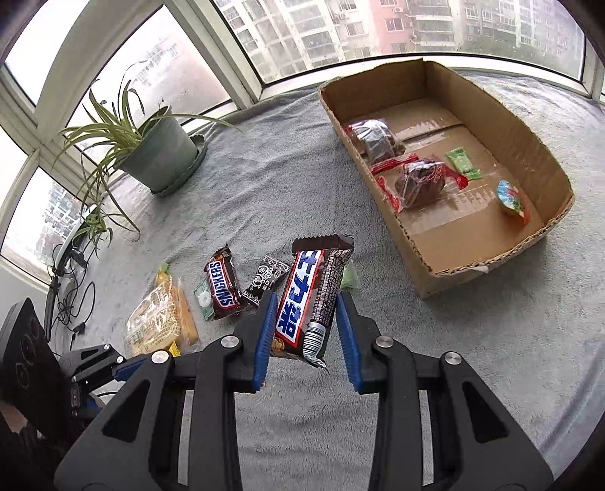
Estimate the distance between the camera and the spot at (138, 243). Report lengths in mm. ~346 mm
how far is it the spot at (271, 127) to the spot at (138, 243)
Report lengths in mm. ~311 mm
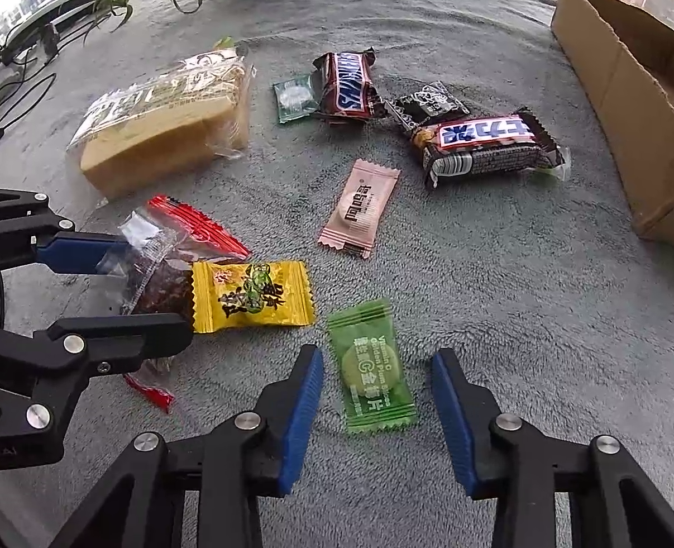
Estimate the distance between the camera and the spot at (521, 27). Report lengths in mm. ~222 mm
how far is it the spot at (627, 387) to the spot at (647, 351)
Report lengths in mm. ~23 mm
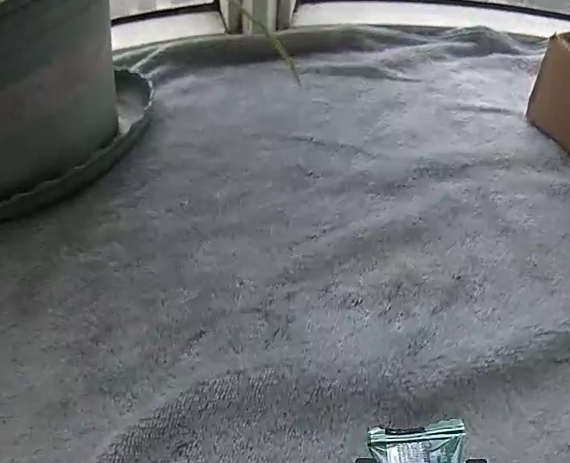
Estimate the distance between the camera and the spot at (84, 450). Report lengths in mm. ~157 mm
how far is it the spot at (435, 450) to the spot at (6, 159)
Report lengths in mm. ~239 mm
